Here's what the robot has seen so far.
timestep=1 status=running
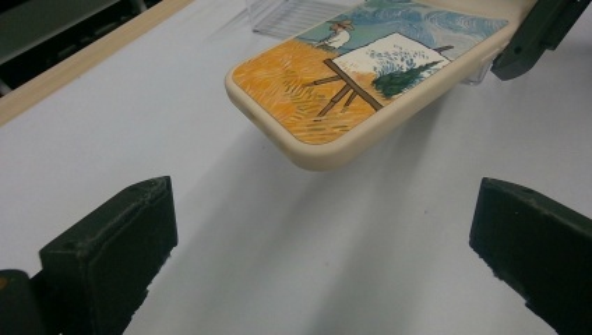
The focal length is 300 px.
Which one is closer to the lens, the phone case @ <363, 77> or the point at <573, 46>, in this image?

the phone case @ <363, 77>

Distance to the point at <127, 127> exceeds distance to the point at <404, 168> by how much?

approximately 4.9 centimetres

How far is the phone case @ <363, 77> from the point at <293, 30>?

approximately 25.0 centimetres

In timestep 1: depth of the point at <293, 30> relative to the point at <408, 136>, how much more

approximately 10.7 centimetres

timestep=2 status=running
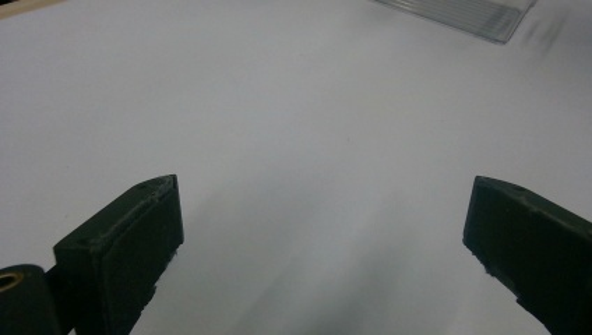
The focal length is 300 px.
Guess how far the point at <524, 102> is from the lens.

approximately 23.9 centimetres

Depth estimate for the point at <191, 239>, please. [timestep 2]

approximately 15.6 centimetres

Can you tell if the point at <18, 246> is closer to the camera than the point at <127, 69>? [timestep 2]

yes

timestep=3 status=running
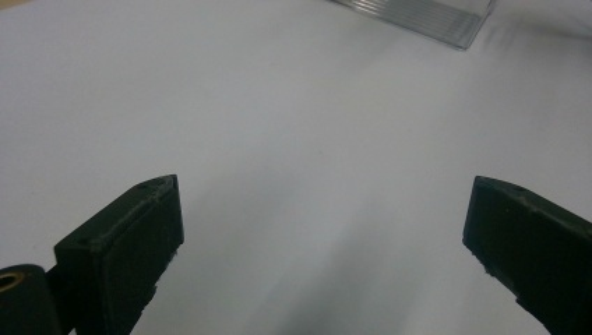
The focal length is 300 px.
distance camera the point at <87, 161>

approximately 18.7 centimetres

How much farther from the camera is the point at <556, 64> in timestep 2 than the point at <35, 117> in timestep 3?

7.2 centimetres

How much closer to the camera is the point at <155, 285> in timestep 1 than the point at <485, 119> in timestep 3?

6.4 centimetres

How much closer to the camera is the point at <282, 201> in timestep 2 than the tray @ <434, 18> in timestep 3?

17.8 centimetres

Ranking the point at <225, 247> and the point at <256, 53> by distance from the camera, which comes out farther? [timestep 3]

the point at <256, 53>

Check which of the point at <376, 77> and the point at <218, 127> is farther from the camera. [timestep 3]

the point at <376, 77>

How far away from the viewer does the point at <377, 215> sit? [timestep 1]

approximately 20.2 centimetres

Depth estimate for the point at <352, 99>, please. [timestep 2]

approximately 23.2 centimetres

